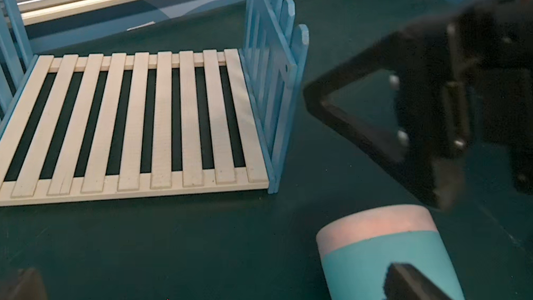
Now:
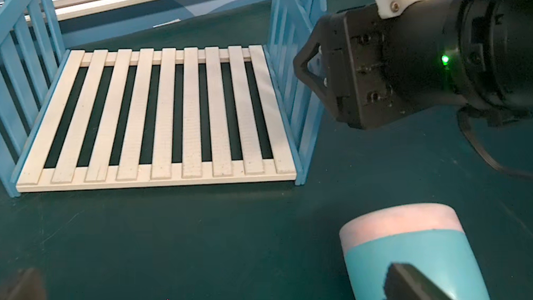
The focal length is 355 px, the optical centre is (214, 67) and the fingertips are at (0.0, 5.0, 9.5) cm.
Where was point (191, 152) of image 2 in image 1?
[161, 161]
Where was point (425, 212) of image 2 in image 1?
[400, 214]
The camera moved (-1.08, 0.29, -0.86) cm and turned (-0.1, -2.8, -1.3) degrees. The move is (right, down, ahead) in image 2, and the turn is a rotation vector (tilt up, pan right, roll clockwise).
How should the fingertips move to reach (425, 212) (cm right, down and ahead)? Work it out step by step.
Same point in image 1: (400, 214)
Lens distortion: small
Without the rotation = (400, 214) rotated by (0.1, 2.8, 1.3) degrees = (419, 222)
Disparity in y = 222 − 212 = 10 px
Pixels from centre = 222 − 67 = 155 px
Depth = (focal length × move down − pixels from centre × move ahead) ÷ disparity = (355 × 0.29 − 155 × (-0.86)) ÷ 10 = (102.95 − (-133.3)) ÷ 10 = 236.25 ÷ 10 = 23.6 cm
Right of the camera ≈ 14.1 cm
Down from the camera ≈ 8.9 cm
Offset = (right, down, depth) − fingertips = (14.1, 8.9, 23.6) − (0.0, 5.0, 9.5) = (14.1, 3.9, 14.1) cm
Is that point where the fingertips would close? no
